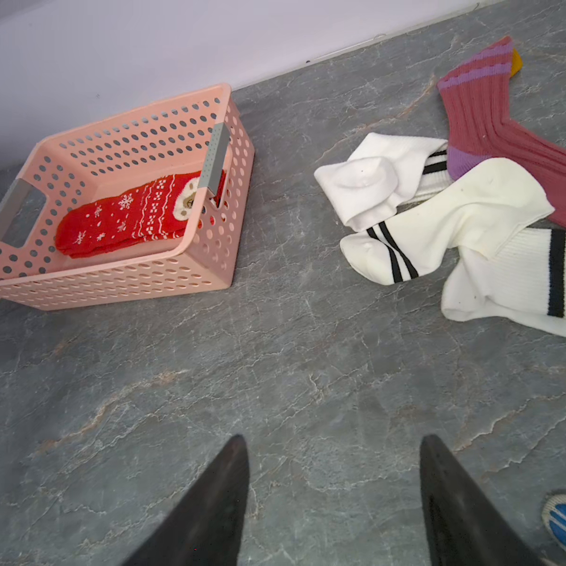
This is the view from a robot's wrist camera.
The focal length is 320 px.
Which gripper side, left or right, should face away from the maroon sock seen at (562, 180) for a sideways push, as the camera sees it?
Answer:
left
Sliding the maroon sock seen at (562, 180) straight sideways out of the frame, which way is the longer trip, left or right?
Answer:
left
